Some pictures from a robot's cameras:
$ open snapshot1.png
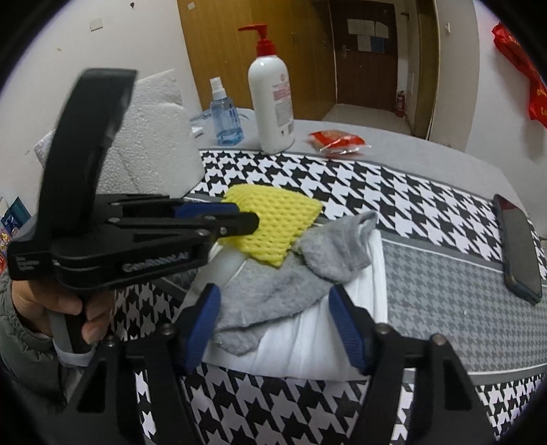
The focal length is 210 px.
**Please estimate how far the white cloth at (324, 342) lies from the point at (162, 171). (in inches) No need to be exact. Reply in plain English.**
The estimated distance from the point at (162, 171) to the white cloth at (324, 342) is 9 inches.

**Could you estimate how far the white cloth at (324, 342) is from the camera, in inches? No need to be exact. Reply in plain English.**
The camera sees the white cloth at (324, 342) at a depth of 5 inches.

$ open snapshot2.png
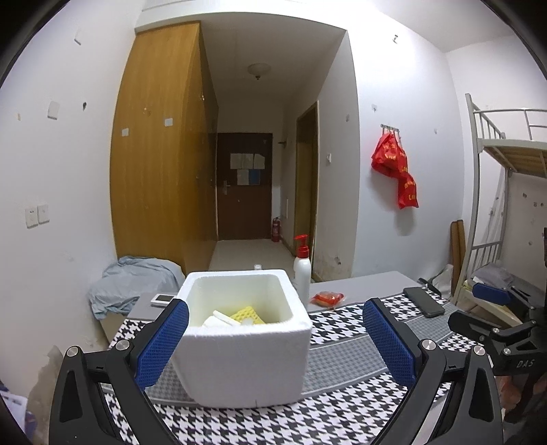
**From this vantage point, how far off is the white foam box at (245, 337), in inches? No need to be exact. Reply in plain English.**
Along the camera's viewing axis, the white foam box at (245, 337) is 8 inches out.

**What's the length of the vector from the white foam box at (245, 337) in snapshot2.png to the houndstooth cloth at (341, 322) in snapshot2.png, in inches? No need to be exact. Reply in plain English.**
The estimated distance from the houndstooth cloth at (341, 322) in snapshot2.png to the white foam box at (245, 337) in snapshot2.png is 13 inches.

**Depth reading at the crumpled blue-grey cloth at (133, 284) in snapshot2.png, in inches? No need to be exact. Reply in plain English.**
The picture puts the crumpled blue-grey cloth at (133, 284) in snapshot2.png at a depth of 41 inches.

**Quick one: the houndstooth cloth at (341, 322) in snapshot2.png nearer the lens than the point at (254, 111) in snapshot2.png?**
yes

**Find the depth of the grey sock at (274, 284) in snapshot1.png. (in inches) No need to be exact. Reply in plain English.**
As far as I can tell, the grey sock at (274, 284) in snapshot1.png is 5 inches from the camera.

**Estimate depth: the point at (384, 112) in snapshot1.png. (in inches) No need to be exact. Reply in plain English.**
The point at (384, 112) in snapshot1.png sits 105 inches from the camera.

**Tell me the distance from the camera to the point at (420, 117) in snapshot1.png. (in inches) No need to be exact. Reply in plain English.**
The z-distance from the camera to the point at (420, 117) in snapshot1.png is 70 inches.

